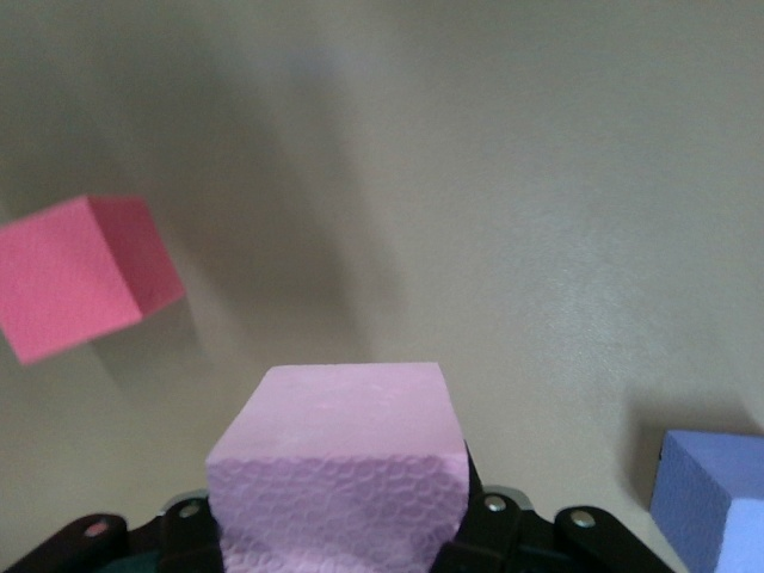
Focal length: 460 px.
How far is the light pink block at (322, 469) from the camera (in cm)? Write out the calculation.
Actual size: about 6.1 cm
Endpoints: (208, 472), (467, 466)
Size in pixels = sqrt((467 - 208)^2 + (472 - 466)^2) = 259 px
Distance = focal length * actual size / size in pixels = 460 * 6.1 / 259 = 10.8 cm
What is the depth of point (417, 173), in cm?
24.6
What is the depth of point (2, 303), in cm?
20.4
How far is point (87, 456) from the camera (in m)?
0.299
